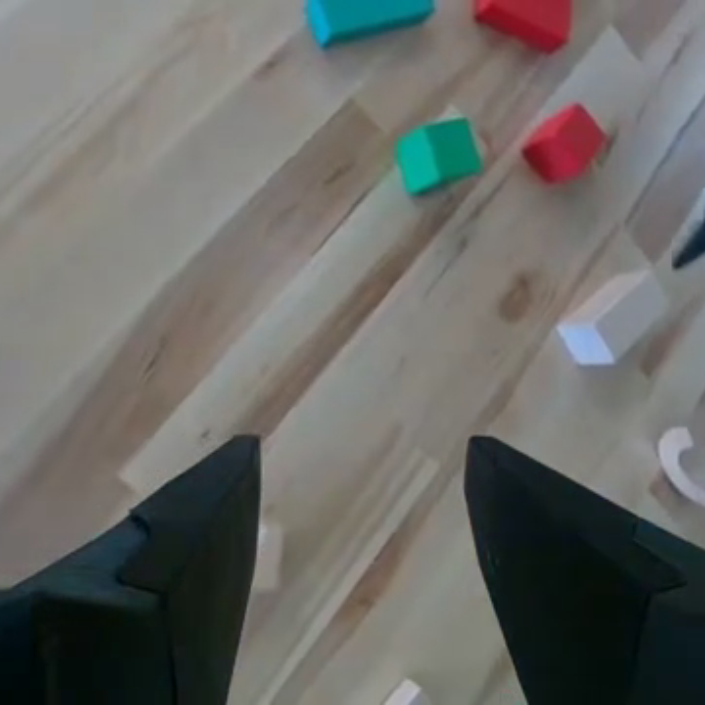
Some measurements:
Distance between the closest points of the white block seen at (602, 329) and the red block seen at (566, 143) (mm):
68 millimeters
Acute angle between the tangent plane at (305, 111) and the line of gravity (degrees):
90 degrees
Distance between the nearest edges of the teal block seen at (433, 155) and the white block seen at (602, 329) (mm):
107 millimeters
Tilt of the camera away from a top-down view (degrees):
25 degrees
